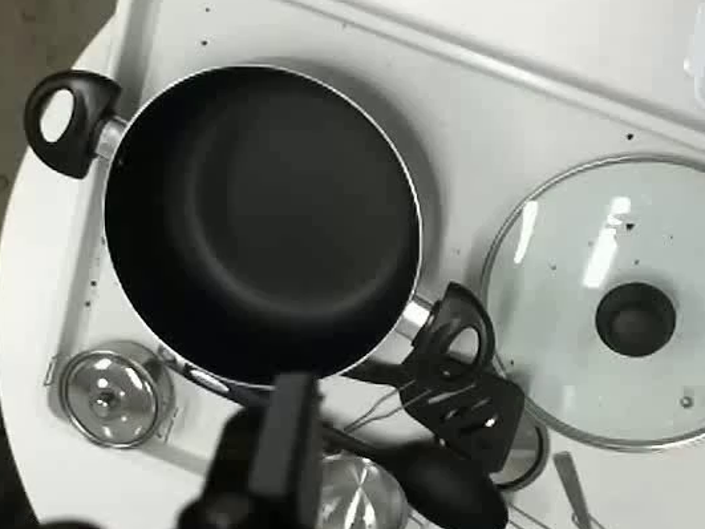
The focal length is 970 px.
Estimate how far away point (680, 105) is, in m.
0.732
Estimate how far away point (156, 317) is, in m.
0.790
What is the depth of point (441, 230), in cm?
80.1
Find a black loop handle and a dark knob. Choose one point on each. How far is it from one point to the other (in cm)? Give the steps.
Black loop handle: at (69, 152), depth ≈ 75.0 cm
Dark knob: at (636, 309), depth ≈ 74.7 cm
Offset in the image plane ≈ 45.2 cm
Depth offset = 75.0 - 74.7 = 0.3 cm
Distance = √(offset in the image plane² + depth offset²) = √(45.2² + 0.3²) = 45.2 cm
